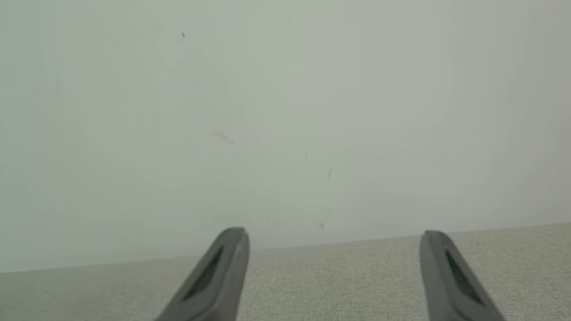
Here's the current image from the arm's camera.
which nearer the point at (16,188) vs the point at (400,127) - the point at (400,127)
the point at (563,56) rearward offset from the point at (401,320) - 0.283 m
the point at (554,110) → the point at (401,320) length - 0.478 m
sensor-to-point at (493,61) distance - 0.599 m
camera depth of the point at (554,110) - 0.603 m
